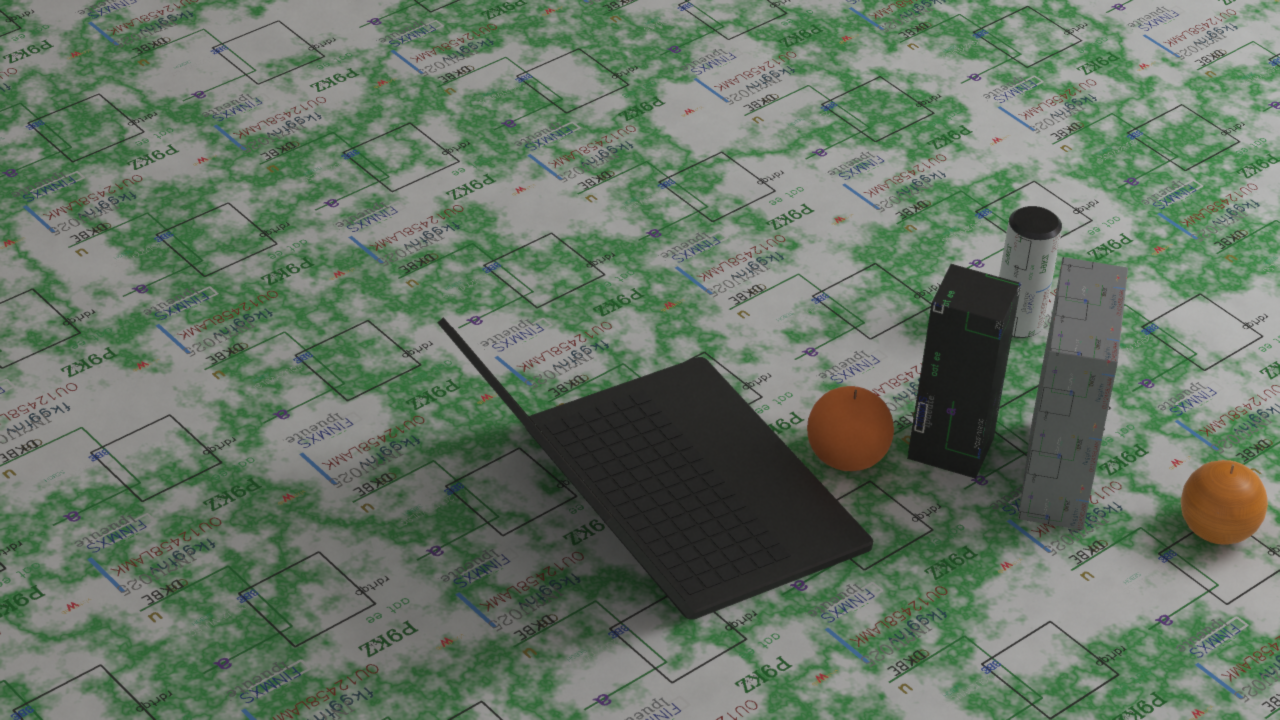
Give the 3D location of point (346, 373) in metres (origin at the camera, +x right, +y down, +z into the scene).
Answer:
(-0.287, 0.013, 3.201)

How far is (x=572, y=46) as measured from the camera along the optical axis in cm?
365.2

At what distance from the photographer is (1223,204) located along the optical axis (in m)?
3.504

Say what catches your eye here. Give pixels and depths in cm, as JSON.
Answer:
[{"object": "can", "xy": [1031, 264], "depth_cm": 324.3}, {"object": "box", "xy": [963, 370], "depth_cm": 306.6}]

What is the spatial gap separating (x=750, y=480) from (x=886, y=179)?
52.8 cm

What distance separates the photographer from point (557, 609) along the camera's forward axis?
2.970m

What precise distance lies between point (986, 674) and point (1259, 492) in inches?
13.08

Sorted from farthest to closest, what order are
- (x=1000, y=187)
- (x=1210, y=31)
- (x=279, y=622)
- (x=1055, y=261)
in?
(x=1210, y=31) → (x=1000, y=187) → (x=1055, y=261) → (x=279, y=622)

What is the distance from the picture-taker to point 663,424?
3.154m

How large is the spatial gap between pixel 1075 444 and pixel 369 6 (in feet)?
3.535

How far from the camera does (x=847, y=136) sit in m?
3.555

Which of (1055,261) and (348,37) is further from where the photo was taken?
(348,37)

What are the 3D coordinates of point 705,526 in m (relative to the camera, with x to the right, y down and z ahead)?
(0.061, 0.155, 3.047)

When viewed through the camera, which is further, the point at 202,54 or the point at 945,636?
the point at 202,54

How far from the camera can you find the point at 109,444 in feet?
10.174

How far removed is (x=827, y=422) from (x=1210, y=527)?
0.371m

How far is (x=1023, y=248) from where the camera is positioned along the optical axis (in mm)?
3234

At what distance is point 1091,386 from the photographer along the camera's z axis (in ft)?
9.788
